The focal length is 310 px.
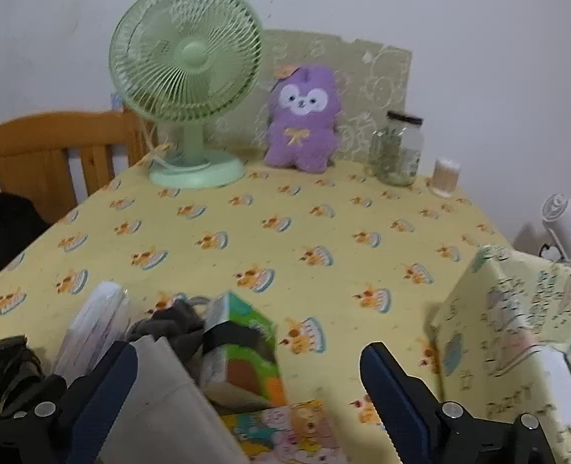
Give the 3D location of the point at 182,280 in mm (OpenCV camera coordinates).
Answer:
(-98, 45, 279)

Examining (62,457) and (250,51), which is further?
(250,51)

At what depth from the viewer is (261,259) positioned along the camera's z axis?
0.319 m

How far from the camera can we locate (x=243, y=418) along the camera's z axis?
144mm

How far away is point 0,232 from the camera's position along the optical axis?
0.516m

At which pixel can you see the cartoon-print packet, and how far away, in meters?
[291, 439], 0.136 meters

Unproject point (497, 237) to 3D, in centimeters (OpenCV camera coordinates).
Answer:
(36.6, 0.0, 43.7)

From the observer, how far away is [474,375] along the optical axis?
0.495 feet

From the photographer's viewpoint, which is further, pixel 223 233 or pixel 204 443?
pixel 223 233

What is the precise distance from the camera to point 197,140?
1.626ft

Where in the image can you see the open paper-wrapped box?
(550, 344)

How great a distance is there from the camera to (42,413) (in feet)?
0.167

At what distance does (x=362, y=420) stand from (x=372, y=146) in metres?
0.531

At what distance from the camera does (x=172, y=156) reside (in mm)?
518

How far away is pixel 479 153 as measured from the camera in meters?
0.618

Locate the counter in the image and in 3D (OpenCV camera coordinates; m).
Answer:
(300, 219), at (0.020, -0.017, 0.406)

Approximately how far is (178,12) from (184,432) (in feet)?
1.417

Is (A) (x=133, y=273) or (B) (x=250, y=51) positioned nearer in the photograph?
(A) (x=133, y=273)

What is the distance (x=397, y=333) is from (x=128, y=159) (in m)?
0.689

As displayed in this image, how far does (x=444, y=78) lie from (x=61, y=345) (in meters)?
0.772
